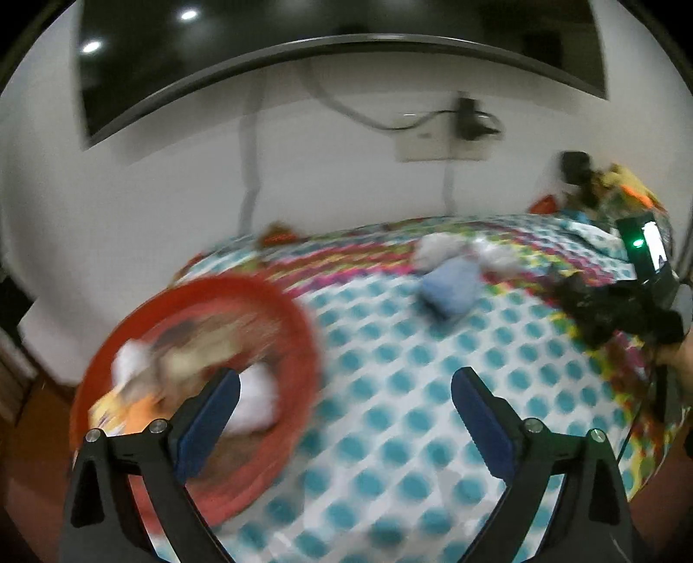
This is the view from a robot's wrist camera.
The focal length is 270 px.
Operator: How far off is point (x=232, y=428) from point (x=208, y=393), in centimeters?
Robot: Roughly 13.1cm.
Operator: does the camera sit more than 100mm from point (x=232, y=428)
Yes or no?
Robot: Yes.
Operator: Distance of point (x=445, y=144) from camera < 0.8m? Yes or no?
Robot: Yes.
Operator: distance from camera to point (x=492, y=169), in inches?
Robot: Roughly 16.4in.
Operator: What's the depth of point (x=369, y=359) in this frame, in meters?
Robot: Roughly 0.253m.
